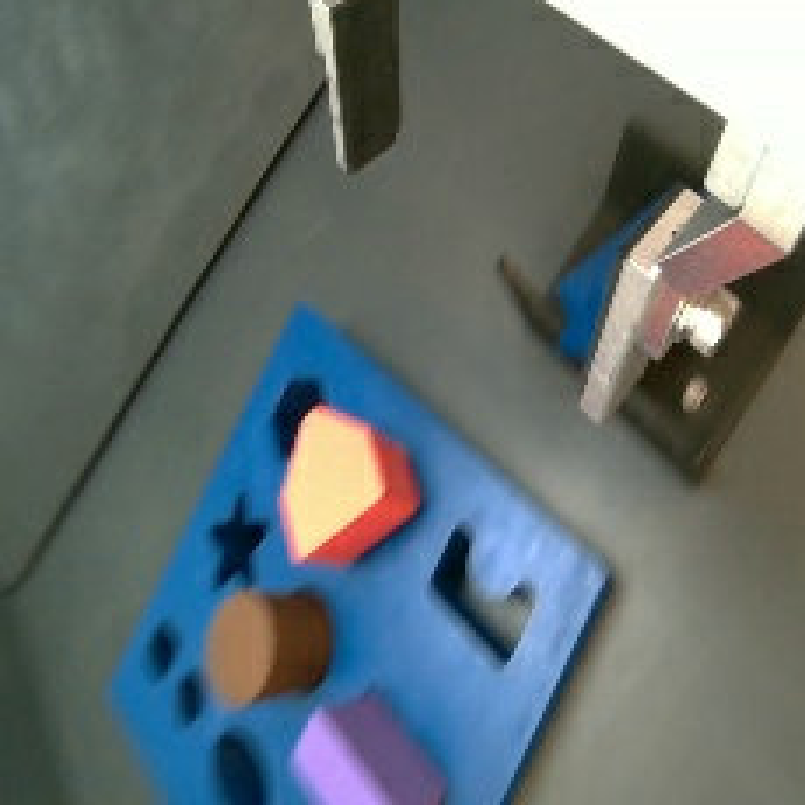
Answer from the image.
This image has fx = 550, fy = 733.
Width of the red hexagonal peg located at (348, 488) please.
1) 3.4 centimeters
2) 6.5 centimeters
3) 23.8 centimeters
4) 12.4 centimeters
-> 2) 6.5 centimeters
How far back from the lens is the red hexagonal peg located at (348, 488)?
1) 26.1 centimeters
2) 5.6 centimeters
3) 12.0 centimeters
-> 1) 26.1 centimeters
